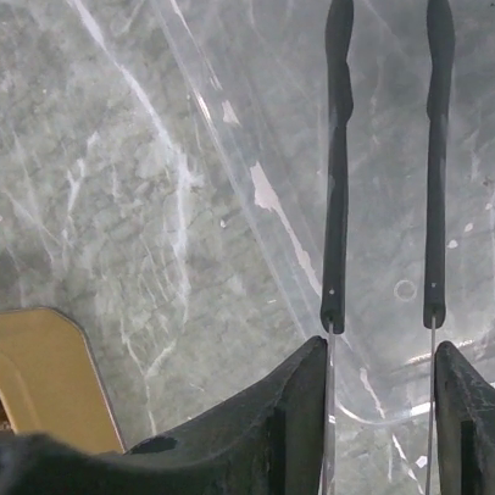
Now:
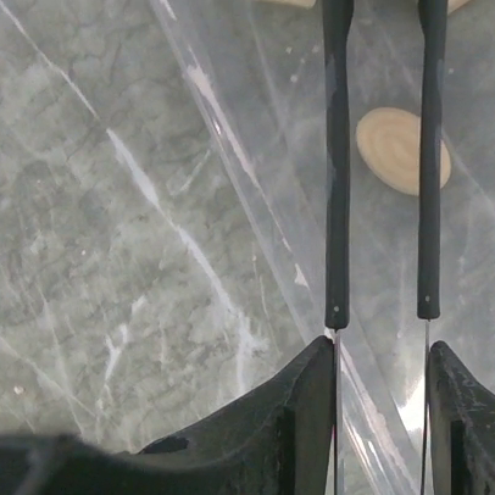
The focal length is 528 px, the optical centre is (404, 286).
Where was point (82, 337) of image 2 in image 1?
[47, 170]
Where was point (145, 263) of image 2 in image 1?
[96, 102]
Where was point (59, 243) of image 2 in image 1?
[24, 81]
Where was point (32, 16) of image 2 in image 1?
out of view
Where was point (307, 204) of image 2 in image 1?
[232, 44]
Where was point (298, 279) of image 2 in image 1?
[226, 117]
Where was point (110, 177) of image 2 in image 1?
[62, 19]
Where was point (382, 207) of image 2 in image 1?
[297, 49]
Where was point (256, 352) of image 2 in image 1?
[193, 188]
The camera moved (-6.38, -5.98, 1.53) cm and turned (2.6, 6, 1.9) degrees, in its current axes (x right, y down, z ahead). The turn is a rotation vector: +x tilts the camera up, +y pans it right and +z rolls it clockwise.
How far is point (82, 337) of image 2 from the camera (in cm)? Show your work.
Match in image 1: (47, 170)
Lens distortion: too large to triangulate
Depth ≈ 21.8 cm
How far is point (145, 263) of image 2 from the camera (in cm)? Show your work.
Match in image 1: (96, 102)
Lens distortion: small
Without the rotation = (96, 102) rotated by (-2.6, -6, -1.9) degrees = (16, 128)
Shift in y = 128 - 263 = -135 px
Pixels from centre = 128 - 286 = -158 px
Depth = (focal length * move down - pixels from centre * move ahead) / shift = (528 * (-5.98) - (-158) * 1.53) / (-135) = (-3157.44 - (-241.74)) / (-135) = -2915.7 / (-135) = 21.6 cm
